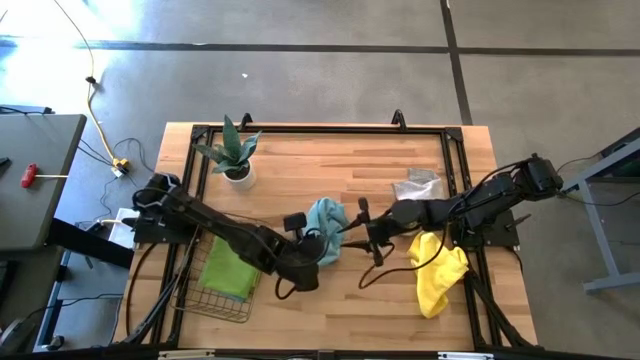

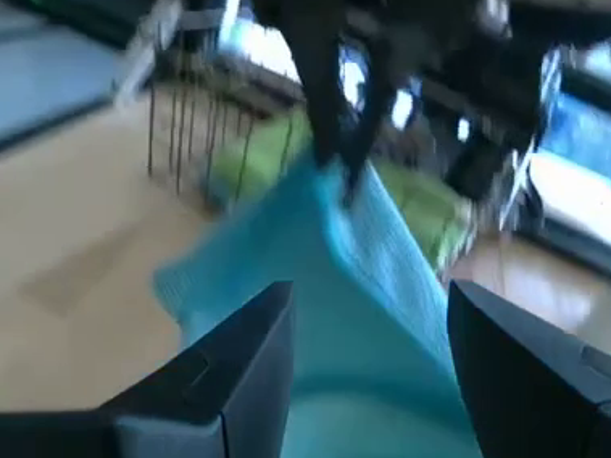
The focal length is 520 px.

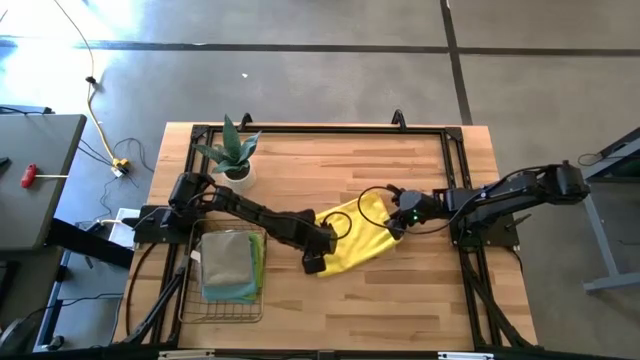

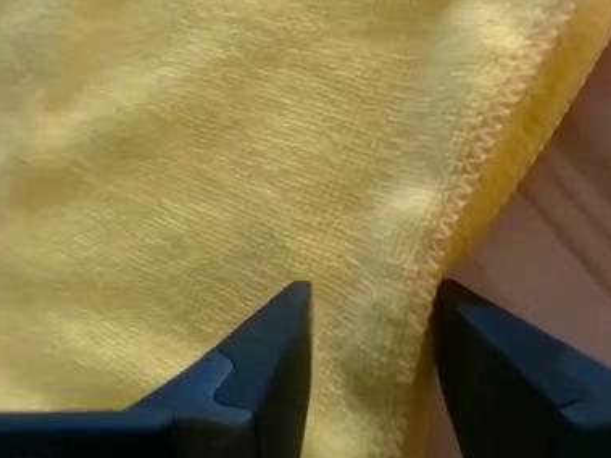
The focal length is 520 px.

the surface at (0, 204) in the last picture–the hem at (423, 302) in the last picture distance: 14.1 centimeters
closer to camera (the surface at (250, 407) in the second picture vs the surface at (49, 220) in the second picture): the surface at (250, 407) in the second picture
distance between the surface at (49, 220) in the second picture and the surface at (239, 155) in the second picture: 16.0 centimeters
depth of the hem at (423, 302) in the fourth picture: 10.7 centimeters
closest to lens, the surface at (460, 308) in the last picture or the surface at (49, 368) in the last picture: the surface at (460, 308) in the last picture
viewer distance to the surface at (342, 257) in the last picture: 12.3 centimeters
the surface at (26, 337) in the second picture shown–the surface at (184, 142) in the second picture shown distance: 26.1 centimeters
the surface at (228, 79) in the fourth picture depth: 14.3 centimeters
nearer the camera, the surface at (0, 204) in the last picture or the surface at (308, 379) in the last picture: the surface at (308, 379) in the last picture
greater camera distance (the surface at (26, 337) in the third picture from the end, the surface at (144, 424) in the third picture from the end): the surface at (26, 337) in the third picture from the end
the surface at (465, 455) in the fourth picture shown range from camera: 8.8 centimeters
